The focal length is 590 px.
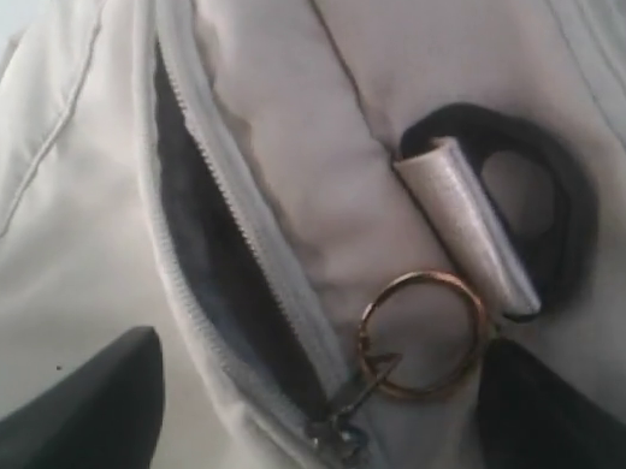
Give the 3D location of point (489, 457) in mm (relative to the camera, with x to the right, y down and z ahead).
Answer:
(33, 42, 113)

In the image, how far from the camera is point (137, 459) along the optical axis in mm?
108

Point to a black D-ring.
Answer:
(549, 199)

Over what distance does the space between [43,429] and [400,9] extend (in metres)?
0.104

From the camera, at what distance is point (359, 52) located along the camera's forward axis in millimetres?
129

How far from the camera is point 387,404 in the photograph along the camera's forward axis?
0.381 ft

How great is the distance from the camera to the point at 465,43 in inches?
4.95

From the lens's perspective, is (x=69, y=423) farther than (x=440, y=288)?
No

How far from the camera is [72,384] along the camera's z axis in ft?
0.307

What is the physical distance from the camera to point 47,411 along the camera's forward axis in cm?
8.5

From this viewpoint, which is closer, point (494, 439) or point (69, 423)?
point (69, 423)

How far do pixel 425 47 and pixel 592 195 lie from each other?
4.6 cm

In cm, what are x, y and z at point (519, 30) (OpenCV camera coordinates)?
(4.3, -4.2, 12.2)

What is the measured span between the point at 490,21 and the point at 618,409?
0.082 meters

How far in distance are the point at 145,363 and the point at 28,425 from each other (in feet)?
0.090

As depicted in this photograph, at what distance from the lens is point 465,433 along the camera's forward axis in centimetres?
11.9

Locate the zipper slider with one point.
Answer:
(338, 433)

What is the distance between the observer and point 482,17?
125mm
